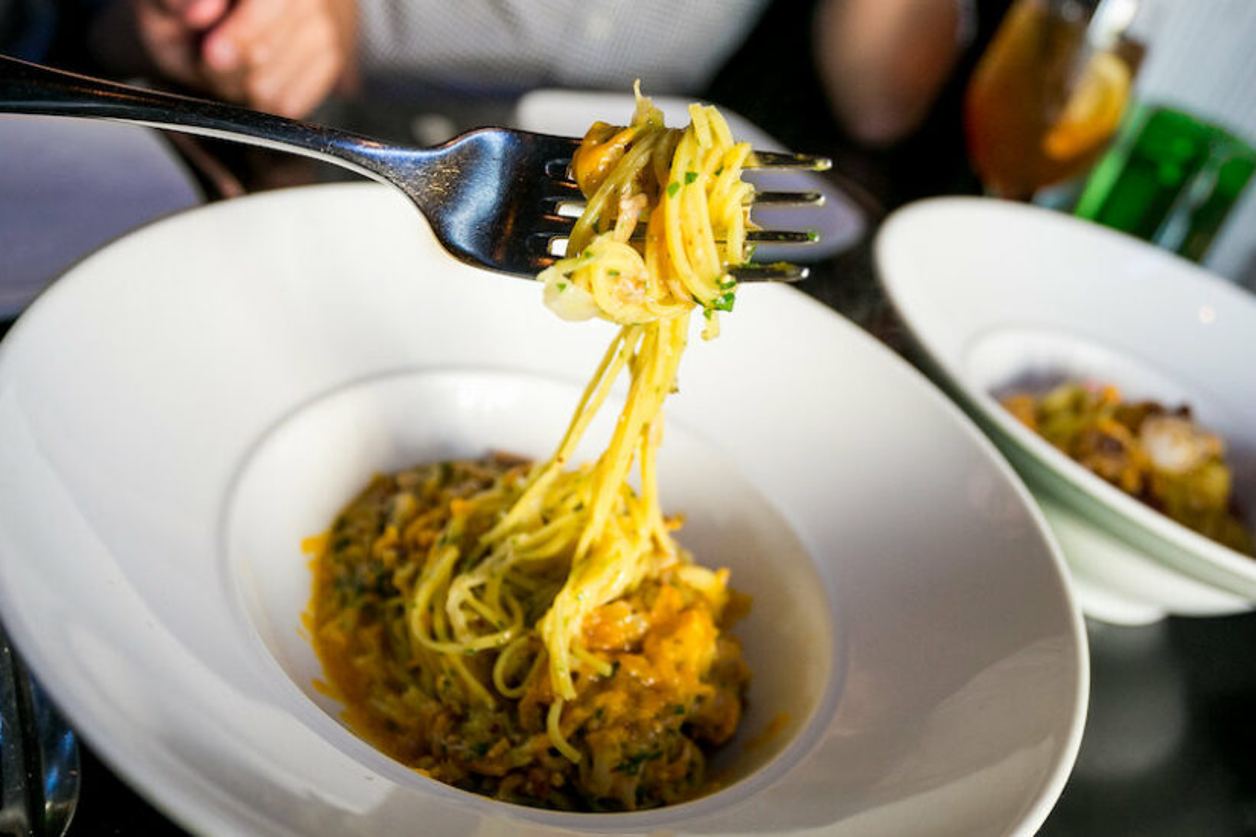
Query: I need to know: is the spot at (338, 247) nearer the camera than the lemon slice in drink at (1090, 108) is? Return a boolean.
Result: true
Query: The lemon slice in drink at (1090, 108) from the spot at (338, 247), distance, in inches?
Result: 13.9 in
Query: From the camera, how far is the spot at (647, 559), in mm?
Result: 328 mm
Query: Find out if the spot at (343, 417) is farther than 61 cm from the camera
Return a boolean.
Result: false
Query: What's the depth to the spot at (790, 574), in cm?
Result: 33.8 cm
